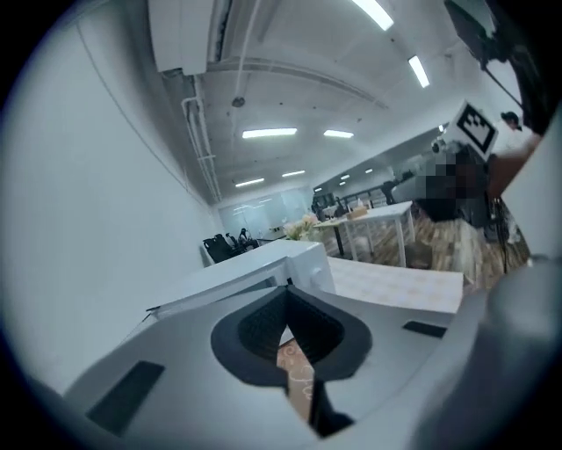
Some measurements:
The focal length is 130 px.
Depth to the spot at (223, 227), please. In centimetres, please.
approximately 520.1 cm
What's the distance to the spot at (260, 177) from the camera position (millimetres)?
approximately 5368 mm
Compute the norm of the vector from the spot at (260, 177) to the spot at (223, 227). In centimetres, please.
approximately 256.2 cm
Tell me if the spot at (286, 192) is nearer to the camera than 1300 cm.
yes
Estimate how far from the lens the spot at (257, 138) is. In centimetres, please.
approximately 360.0 cm
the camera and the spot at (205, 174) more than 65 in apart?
yes
